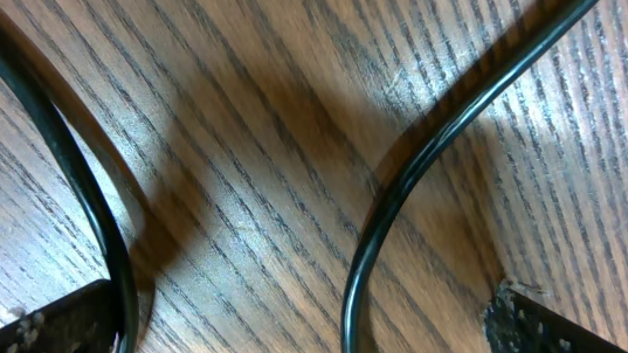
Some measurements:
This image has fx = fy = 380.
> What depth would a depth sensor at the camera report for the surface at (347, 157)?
Approximately 82 mm.
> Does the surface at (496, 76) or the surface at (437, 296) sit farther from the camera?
The surface at (437, 296).
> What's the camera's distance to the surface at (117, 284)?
Approximately 93 mm.
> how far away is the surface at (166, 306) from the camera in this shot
Approximately 101 mm.
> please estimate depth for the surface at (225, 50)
Approximately 74 mm.
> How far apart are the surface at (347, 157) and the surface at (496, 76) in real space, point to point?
Approximately 33 mm.
